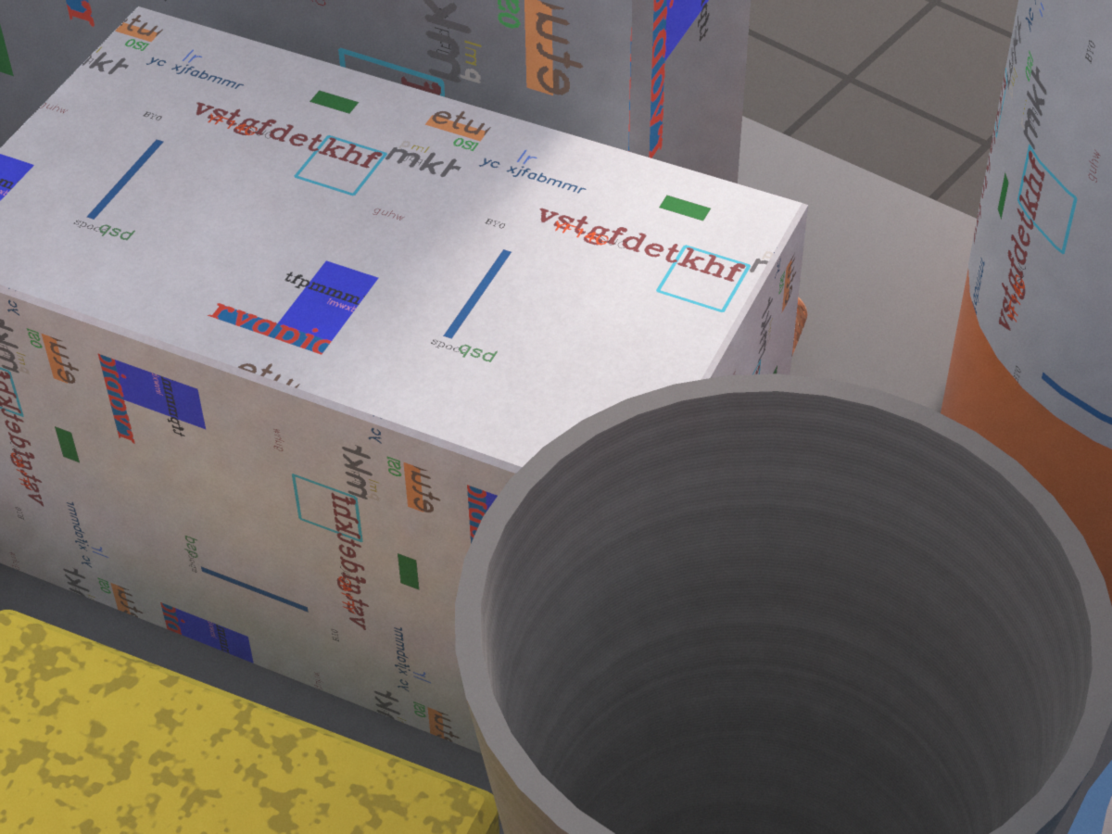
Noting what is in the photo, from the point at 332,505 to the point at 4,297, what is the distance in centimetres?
5.8

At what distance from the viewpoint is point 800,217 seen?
32.0cm

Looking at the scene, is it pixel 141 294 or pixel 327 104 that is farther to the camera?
pixel 327 104

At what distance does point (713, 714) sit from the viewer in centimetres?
30.4

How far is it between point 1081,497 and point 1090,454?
0.035 ft

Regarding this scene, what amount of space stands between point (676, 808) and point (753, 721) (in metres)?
0.021

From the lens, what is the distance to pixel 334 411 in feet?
0.968

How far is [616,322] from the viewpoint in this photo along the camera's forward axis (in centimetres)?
30.5

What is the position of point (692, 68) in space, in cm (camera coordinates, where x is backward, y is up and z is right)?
(-37.6, 6.3, 2.5)

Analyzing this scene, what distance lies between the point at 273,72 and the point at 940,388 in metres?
0.143

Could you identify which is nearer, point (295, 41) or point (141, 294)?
point (141, 294)

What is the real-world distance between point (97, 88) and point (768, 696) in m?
0.148

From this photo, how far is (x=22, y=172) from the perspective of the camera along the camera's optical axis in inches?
12.92

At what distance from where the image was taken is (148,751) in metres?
0.315

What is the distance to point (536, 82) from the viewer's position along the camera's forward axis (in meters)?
0.357

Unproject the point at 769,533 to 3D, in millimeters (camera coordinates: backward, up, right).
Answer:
(-280, -16, 29)

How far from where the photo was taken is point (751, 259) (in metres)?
0.313

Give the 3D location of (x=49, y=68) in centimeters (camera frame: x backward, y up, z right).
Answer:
(-41.5, 7.0, -10.1)

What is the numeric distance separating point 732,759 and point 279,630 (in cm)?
8.2

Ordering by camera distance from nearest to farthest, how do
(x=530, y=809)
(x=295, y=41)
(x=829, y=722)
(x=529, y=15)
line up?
(x=530, y=809) → (x=829, y=722) → (x=529, y=15) → (x=295, y=41)

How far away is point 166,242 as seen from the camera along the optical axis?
12.49 inches

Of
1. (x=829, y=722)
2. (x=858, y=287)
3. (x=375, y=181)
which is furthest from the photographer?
(x=858, y=287)
